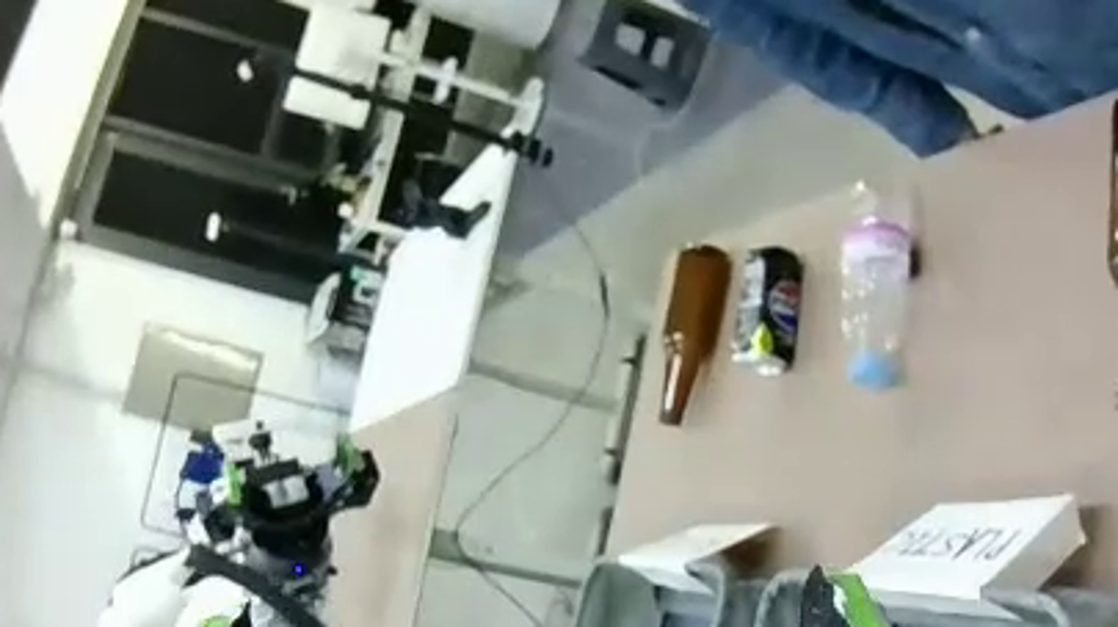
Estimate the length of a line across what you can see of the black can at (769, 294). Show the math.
Actual size ~ 11.7 cm
Endpoints: (762, 374), (774, 247)
Size in pixels = sqrt((774 - 762)**2 + (374 - 247)**2) = 128 px
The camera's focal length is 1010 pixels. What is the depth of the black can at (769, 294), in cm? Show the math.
Distance = focal length * actual size / size in pixels = 1010 * 11.7 / 128 = 92.3 cm
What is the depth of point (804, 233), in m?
0.927
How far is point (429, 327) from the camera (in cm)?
228.5
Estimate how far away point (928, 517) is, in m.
0.614
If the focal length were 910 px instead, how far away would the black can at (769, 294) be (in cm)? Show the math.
Distance = focal length * actual size / size in pixels = 910 * 11.7 / 128 = 83.2 cm
